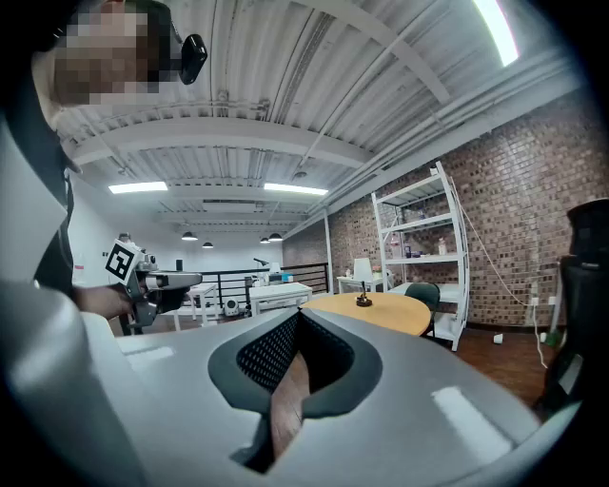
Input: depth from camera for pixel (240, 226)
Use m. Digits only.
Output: 5.48
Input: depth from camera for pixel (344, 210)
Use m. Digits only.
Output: 3.51
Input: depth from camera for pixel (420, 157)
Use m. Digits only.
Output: 1.68
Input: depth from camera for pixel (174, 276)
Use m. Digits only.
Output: 0.20
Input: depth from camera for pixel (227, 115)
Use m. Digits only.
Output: 1.37
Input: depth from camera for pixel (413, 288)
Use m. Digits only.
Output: 1.29
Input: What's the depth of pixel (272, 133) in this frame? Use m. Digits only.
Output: 1.58
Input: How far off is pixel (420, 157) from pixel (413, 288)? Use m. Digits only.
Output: 1.94
